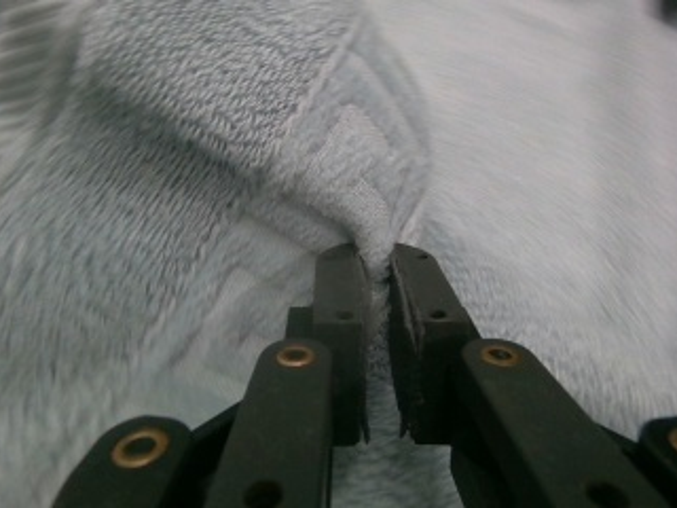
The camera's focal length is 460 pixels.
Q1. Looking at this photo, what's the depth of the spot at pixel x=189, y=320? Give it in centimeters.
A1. 10.5

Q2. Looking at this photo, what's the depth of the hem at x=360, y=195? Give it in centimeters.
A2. 13.0

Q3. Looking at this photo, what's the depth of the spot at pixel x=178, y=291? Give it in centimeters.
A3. 10.9

